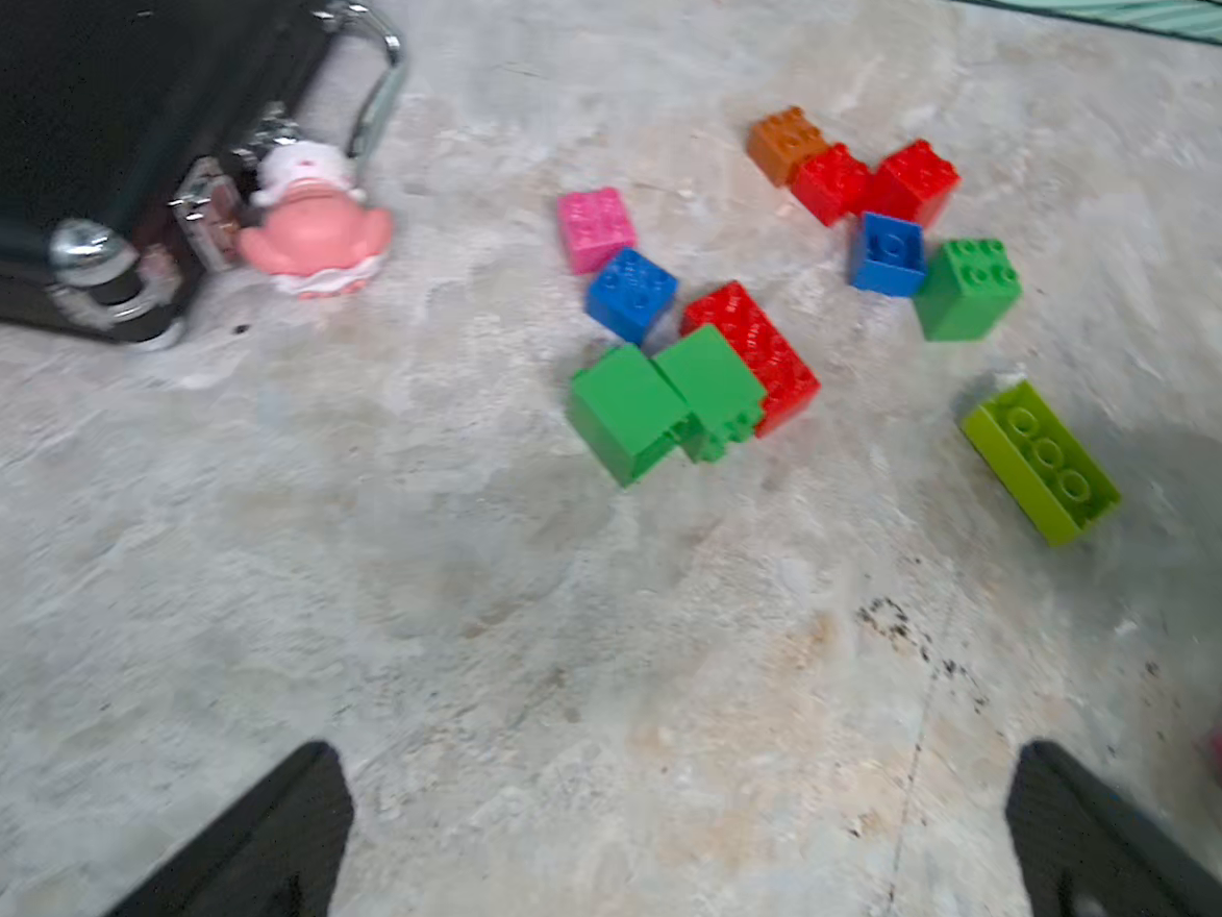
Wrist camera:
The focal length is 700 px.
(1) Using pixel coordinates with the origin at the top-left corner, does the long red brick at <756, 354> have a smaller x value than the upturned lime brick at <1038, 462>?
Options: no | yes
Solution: yes
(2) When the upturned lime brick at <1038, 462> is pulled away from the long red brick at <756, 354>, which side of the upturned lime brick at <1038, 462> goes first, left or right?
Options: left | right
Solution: right
